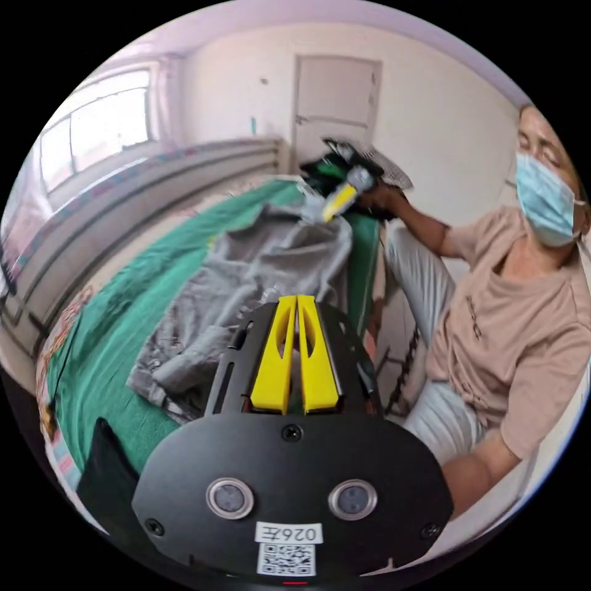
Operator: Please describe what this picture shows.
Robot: A fisheye view shows a black gripper with yellow jaws above a grey garment on a green-covered bed, with a person in a face mask seated to the right and a window and a door in the background.
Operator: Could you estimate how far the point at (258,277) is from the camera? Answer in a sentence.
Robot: In this image, the depth of the point at (258,277) is roughly 42.9 cm.
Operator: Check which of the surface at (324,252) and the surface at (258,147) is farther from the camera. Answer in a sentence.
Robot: Comparing the surface at (258,147) and the surface at (324,252), the more distant object is the surface at (258,147).
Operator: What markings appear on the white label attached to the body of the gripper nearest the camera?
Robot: The label bears a QR code and the printed text "026左", which appears upside down.
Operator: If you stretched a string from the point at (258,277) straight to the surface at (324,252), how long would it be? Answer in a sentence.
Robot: The 3D distance between the point at (258,277) and the surface at (324,252) comes to 23.2 cm.
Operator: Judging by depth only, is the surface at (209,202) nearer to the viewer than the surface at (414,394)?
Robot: no
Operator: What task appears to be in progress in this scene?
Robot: A person appears to be using hand-held grippers to handle or arrange a grey garment on a bed, possibly to fold it.
